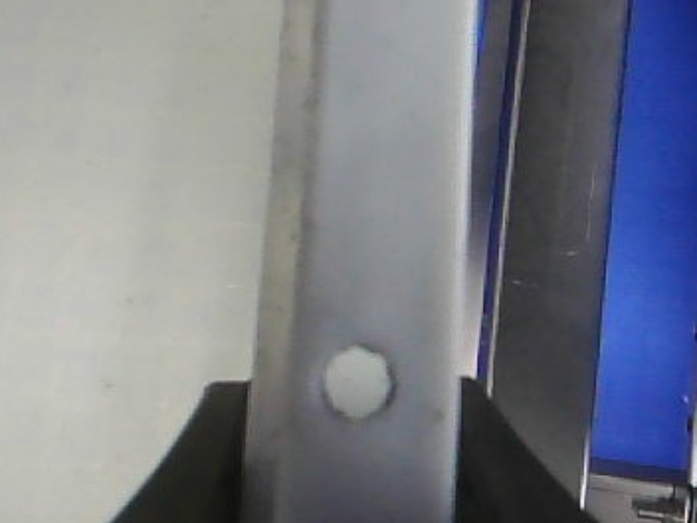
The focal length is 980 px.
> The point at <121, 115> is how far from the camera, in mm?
Around 311 mm
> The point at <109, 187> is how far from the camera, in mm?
Around 312 mm
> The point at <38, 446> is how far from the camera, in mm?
Around 313 mm
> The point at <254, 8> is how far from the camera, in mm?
Around 315 mm
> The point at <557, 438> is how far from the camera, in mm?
Around 332 mm
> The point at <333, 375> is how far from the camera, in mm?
Around 88 mm
